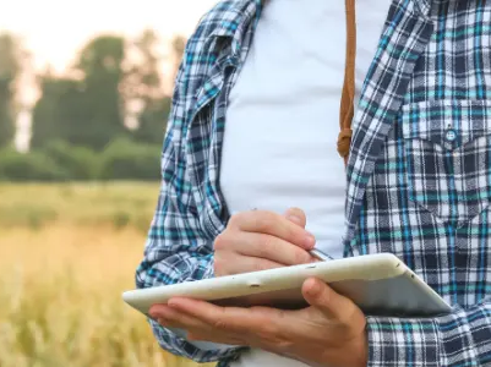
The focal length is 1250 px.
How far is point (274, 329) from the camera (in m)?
1.017
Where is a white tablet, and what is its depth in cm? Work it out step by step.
Position in the image: (287, 285)
Opposite edges: (123, 295), (443, 300)
Apparent span = √((443 - 123)² + (300 - 295)²) = 320 px
Actual span ≈ 25.1 cm
Depth = focal length · actual span / apparent span = 1250 · 25.1 / 320 = 98.0 cm
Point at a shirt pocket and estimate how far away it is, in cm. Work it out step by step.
Position in the image: (452, 157)
Opposite edges: (448, 100), (457, 225)
Apparent span = √((457 - 448)² + (225 - 100)²) = 125 px
Actual span ≈ 11.1 cm
Depth = focal length · actual span / apparent span = 1250 · 11.1 / 125 = 111.0 cm
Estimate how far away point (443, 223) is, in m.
1.111
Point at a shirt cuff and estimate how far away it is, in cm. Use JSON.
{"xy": [404, 360], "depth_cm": 105.2}
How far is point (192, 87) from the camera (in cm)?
135.2
